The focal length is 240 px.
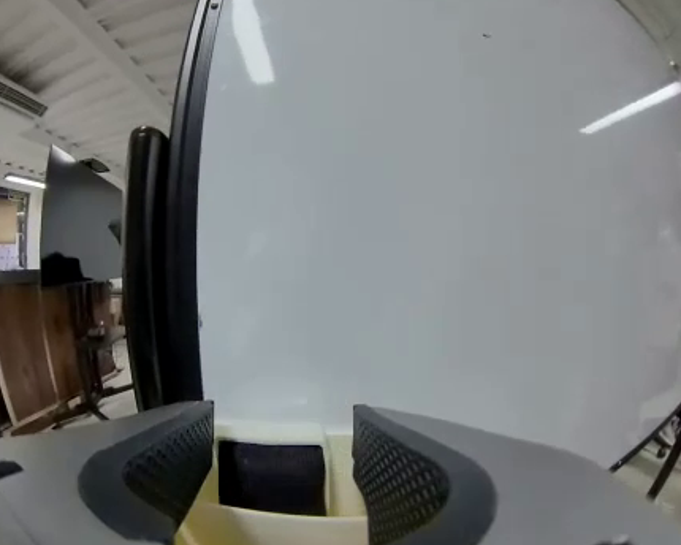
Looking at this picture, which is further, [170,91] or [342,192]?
[170,91]

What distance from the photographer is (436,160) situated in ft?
0.41

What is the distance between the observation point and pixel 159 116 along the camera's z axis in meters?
1.98

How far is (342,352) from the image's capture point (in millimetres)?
132

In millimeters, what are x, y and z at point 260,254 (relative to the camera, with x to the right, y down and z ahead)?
(-43, -10, 123)

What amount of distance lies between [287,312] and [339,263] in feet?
0.13

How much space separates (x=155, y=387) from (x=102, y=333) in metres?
1.75

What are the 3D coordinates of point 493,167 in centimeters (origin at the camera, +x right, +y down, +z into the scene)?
(9.7, -6.4, 13.6)

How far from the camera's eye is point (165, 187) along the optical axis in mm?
112

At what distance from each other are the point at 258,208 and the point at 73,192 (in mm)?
1533

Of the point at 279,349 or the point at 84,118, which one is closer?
the point at 279,349

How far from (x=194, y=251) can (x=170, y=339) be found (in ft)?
0.18

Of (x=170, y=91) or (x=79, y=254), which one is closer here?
(x=79, y=254)

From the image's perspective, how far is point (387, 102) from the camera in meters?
0.13

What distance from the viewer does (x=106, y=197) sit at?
3.531 ft

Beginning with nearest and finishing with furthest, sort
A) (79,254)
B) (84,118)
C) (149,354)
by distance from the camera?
(149,354) < (79,254) < (84,118)

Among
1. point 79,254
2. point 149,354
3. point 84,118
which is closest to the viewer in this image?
point 149,354

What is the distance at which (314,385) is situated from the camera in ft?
0.44

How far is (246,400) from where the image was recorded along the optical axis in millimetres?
130

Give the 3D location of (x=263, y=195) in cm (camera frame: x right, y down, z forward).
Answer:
(-4.0, -4.2, 12.1)

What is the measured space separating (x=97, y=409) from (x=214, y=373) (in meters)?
1.78

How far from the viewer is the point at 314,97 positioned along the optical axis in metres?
0.12

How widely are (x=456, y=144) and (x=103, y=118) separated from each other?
3546mm
